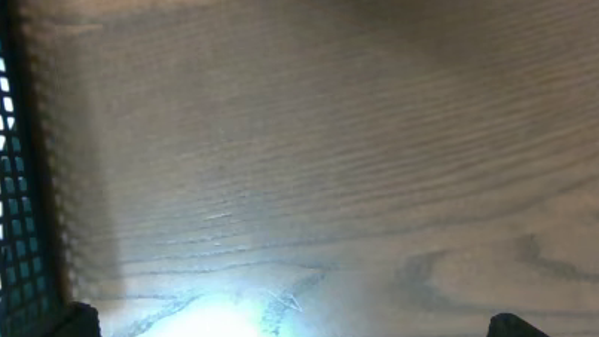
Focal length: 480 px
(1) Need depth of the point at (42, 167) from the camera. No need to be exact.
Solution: Around 0.31 meters.
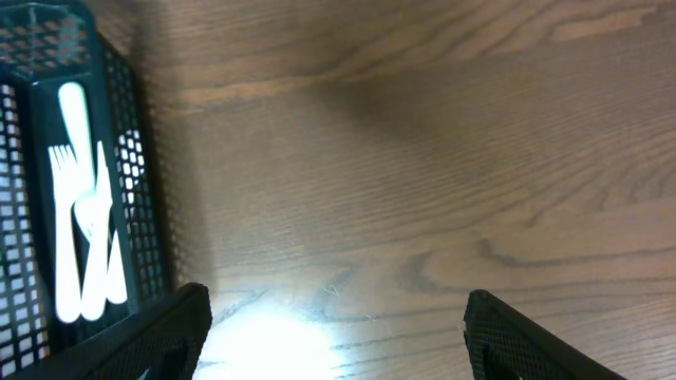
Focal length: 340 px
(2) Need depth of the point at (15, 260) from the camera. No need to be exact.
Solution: Around 0.28 meters.
